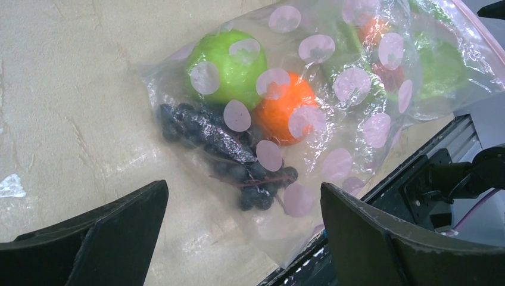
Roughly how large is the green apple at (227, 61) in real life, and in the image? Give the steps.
Physical span ≈ 6.5 cm
Opposite edges: (220, 104), (233, 29)
Apparent span = √((233 − 220)² + (104 − 29)²) = 76 px
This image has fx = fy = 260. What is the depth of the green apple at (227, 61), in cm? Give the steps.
Distance from the camera = focal length × physical span ÷ apparent span = 260 × 6.5 ÷ 76 = 22.2 cm
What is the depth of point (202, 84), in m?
0.210
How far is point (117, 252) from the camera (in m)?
0.093
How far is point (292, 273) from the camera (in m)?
0.292
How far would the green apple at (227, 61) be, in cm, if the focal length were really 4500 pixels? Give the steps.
Distance from the camera = focal length × physical span ÷ apparent span = 4500 × 6.5 ÷ 76 = 384.9 cm
